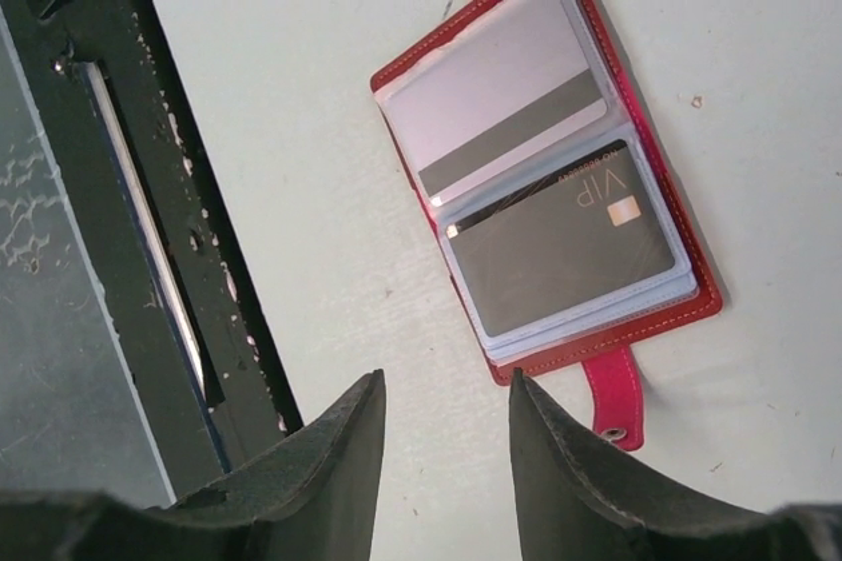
**Question:** Suppose the gripper slides to the right. Is it moving toward the red card holder at (610, 339)?
**Answer:** yes

**Question:** From the camera's perspective, does the grey VIP card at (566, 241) sit right or left of the hand?
**Answer:** right

**Question:** Direction in the image for moving the grey VIP card to the red card holder at (610, 339)? Answer up or down.
**Answer:** down

